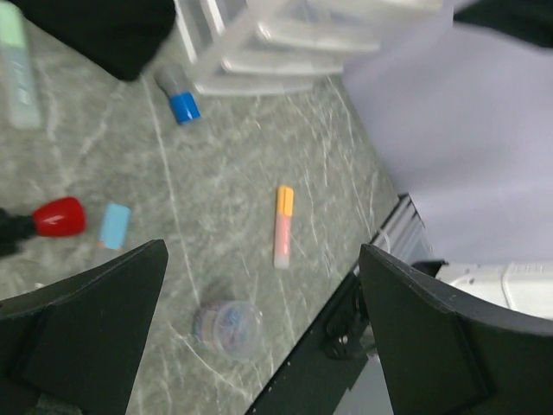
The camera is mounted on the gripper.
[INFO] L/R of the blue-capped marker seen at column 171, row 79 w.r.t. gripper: Left.
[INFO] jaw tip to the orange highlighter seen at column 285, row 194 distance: 34 cm.
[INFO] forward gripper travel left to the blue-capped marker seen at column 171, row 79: 28 cm.
